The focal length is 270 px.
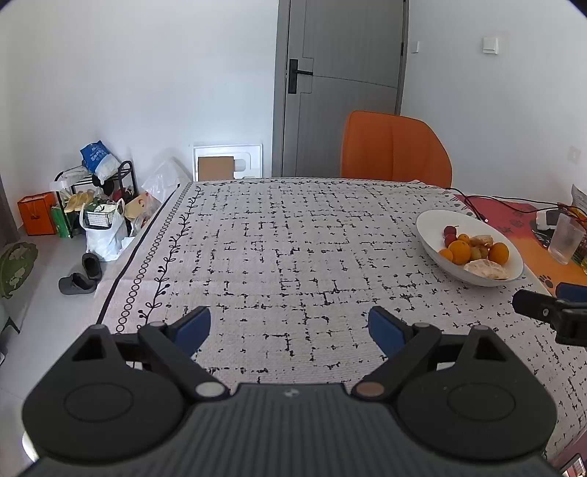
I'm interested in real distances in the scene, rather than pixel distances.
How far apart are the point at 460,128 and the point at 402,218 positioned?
1.046 metres

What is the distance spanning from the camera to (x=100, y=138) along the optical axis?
1496mm

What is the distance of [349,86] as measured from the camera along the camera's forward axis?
5.107 feet

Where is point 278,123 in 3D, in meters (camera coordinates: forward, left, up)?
(1.653, 0.085, 0.795)

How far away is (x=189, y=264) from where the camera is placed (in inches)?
13.62

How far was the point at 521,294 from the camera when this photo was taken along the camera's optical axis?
0.157 m

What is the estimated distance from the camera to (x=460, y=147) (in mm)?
1134

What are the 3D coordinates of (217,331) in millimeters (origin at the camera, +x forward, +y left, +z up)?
(261, 76, -87)

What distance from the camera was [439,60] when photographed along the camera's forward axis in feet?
3.668

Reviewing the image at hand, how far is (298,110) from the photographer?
5.316ft

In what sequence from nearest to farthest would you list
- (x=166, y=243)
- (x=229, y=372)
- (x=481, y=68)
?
(x=229, y=372), (x=166, y=243), (x=481, y=68)

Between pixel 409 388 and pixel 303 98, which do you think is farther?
pixel 303 98

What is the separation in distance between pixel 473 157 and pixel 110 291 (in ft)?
4.687

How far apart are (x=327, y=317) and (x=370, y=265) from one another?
11.9cm

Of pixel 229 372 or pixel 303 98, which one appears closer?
pixel 229 372

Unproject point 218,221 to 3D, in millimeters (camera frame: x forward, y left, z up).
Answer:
(447, 124, 40)

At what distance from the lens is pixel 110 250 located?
4.709 feet

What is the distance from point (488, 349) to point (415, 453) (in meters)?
0.059

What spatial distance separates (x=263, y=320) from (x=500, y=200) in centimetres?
82.5

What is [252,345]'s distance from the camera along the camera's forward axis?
251 millimetres

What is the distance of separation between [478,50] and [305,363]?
4.804 feet

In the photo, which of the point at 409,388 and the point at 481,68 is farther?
the point at 481,68

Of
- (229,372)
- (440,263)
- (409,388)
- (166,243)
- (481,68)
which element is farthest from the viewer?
(481,68)
